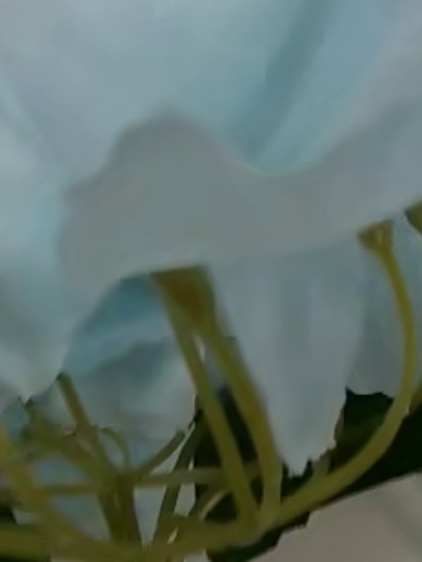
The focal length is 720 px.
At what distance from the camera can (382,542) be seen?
0.173 metres

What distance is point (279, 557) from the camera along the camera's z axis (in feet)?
0.538

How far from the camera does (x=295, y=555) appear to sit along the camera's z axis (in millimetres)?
165

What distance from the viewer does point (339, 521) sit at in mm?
170

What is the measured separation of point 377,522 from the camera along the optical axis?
17.3cm

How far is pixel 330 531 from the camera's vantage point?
169 millimetres
